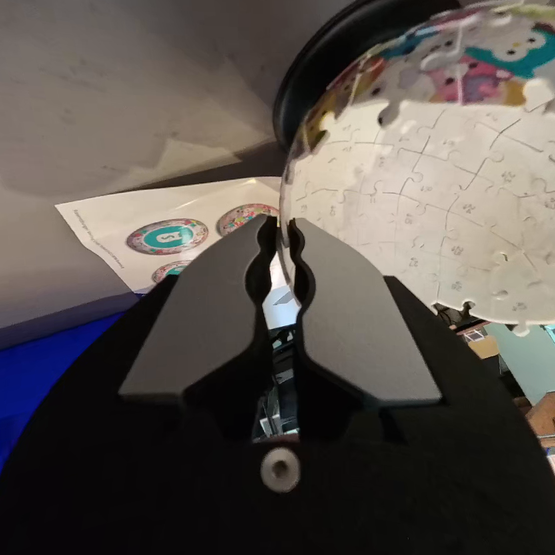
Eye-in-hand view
* **the spot at pixel (469, 251) vs the spot at pixel (288, 253) farther:** spot at pixel (469, 251)
* **farther one between the spot at pixel (62, 14) and the spot at pixel (41, 181):** spot at pixel (41, 181)
* **the spot at pixel (233, 30) camera depth (meters):** 0.097
* **the spot at pixel (32, 151) depth value (meters):** 0.114
